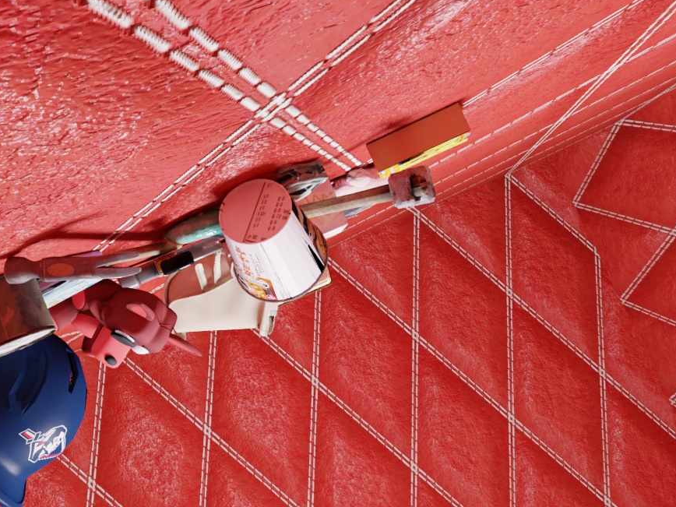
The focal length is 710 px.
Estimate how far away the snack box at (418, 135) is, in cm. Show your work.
Edge pixels: (373, 161), (466, 119)
Real size across the line of sight ≈ 13.5 cm
Size in the image = √((466 − 373)² + (161 − 119)²) = 102 px
Distance from the camera = focal length × real size ÷ size in the image = 710 × 13.5 ÷ 102 = 94.0 cm
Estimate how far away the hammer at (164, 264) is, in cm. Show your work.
Edge pixels: (119, 283), (223, 241)
Real size across the line of sight ≈ 15.6 cm
Size in the image = √((223 − 119)² + (283 − 241)²) = 112 px
Distance from the camera = focal length × real size ÷ size in the image = 710 × 15.6 ÷ 112 = 98.9 cm
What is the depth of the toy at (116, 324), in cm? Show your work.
Edge pixels: (50, 309), (200, 354)
Real size across the line of sight ≈ 21.9 cm
Size in the image = √((200 − 50)² + (354 − 309)²) = 157 px
Distance from the camera = focal length × real size ÷ size in the image = 710 × 21.9 ÷ 157 = 99.0 cm
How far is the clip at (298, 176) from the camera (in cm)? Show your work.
Edge pixels: (274, 179), (325, 170)
Real size across the line of sight ≈ 6.2 cm
Size in the image = √((325 − 274)² + (179 − 170)²) = 52 px
Distance from the camera = focal length × real size ÷ size in the image = 710 × 6.2 ÷ 52 = 84.7 cm
